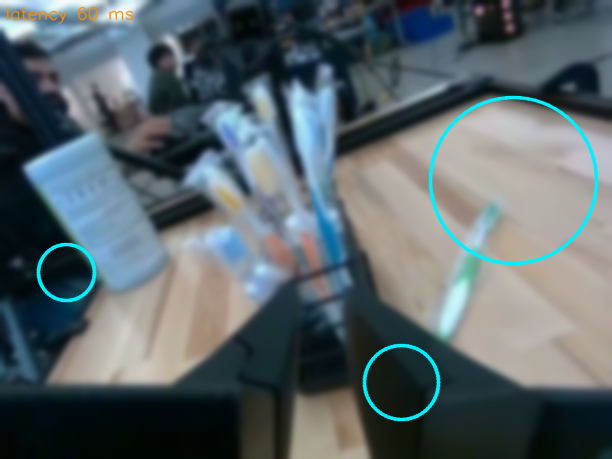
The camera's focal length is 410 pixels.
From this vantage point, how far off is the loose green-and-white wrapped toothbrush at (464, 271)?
14.3in.

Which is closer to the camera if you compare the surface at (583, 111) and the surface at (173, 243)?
The surface at (583, 111).

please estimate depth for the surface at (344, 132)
31.4in.

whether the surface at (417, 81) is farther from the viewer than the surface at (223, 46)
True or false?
True.

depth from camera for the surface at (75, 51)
169.2in.

